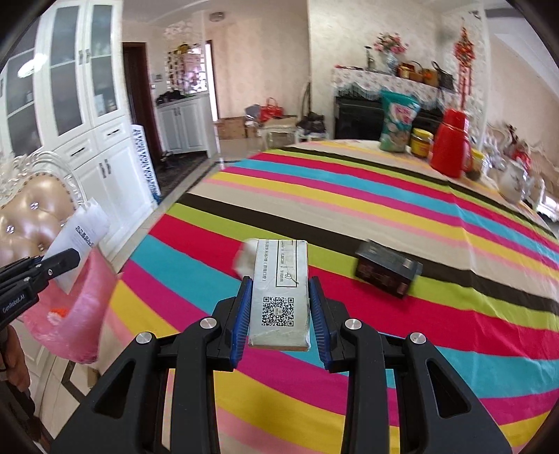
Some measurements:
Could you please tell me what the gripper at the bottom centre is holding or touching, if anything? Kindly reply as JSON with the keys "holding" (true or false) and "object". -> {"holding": true, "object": "white rectangular item with a printed label"}
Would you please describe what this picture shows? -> A black robot gripper holds up a white, labelled rectangular item over a table with a colourful striped covering, in a home-like room with white cabinets and various household items in the background.
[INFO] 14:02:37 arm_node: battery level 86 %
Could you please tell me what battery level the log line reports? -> 86 %
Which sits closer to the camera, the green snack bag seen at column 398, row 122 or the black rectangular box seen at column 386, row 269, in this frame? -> The black rectangular box
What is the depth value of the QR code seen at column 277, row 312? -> 10.9 centimetres
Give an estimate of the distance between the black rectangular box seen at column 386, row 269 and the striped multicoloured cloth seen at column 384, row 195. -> 26.9 centimetres
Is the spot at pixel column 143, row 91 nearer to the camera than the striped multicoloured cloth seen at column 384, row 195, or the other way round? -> The striped multicoloured cloth seen at column 384, row 195
